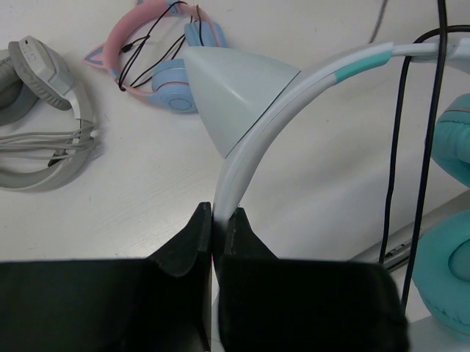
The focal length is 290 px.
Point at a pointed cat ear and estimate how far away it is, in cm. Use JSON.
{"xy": [93, 59], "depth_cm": 45.7}
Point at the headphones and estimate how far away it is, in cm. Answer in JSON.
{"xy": [172, 94], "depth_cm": 40.2}
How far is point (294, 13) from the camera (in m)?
0.49
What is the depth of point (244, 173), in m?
0.12
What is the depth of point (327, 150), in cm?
44.4
